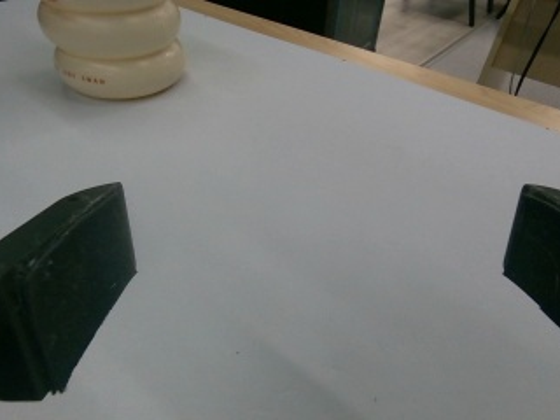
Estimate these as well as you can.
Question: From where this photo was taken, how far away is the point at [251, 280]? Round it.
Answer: 19 cm, roughly.

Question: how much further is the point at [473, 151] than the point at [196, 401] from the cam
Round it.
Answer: The gap is 13 cm.

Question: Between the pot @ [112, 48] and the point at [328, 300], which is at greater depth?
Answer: That would be the pot @ [112, 48].

